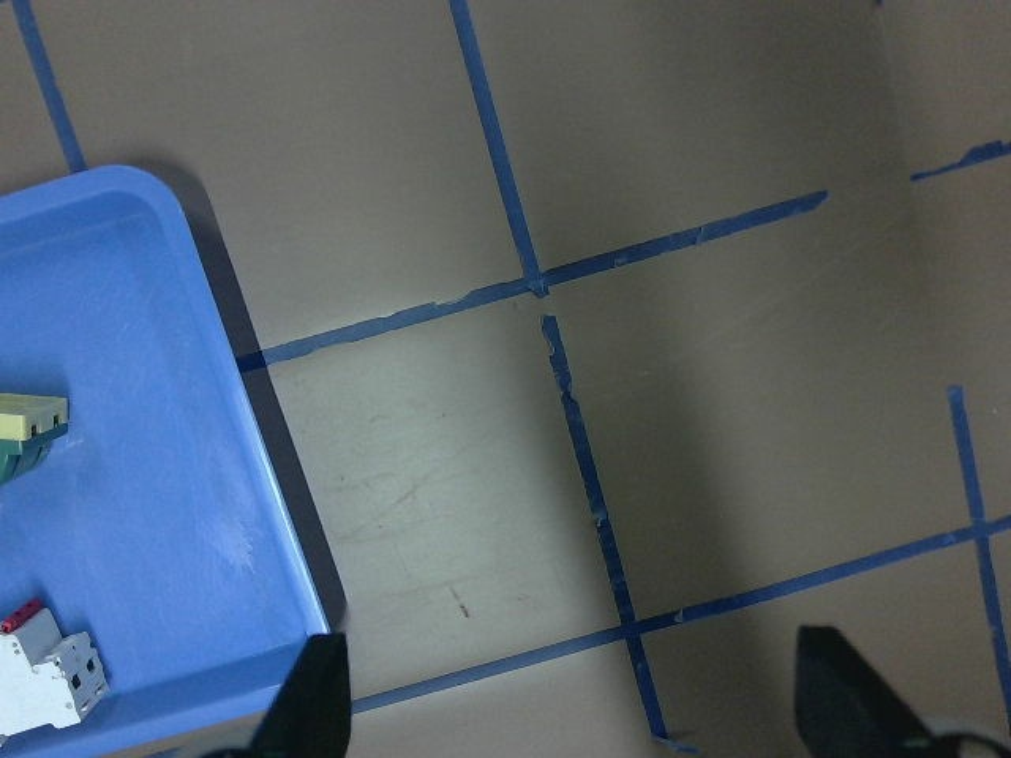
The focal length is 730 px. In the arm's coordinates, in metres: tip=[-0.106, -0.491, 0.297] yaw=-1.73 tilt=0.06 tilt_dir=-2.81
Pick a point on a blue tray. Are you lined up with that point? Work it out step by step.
Blue tray: pixel (149, 529)
Spot straight below the gripper: (516, 396)
Offset right in the picture ≈ -0.233 m
Offset up in the picture ≈ -0.082 m
Picture right, in the arm's axes = (cos(yaw), sin(yaw)) = (cos(-1.73), sin(-1.73)) = (-0.159, -0.987)
Picture up, in the arm's axes = (-sin(yaw), cos(yaw)) = (0.987, -0.159)
Move = offset right × picture right + offset up × picture up = -0.233 × (-0.159, -0.987) + (-0.082) × (0.987, -0.159) = (-0.044, 0.243) m
Target = tip + move = (-0.106, -0.491) + (-0.044, 0.243) = (-0.150, -0.248) m
Distance to move = √((-0.044)² + 0.243²) = 0.247 m
Lined up (within 0.02 m)? 0.247 ≥ 0.02, so no
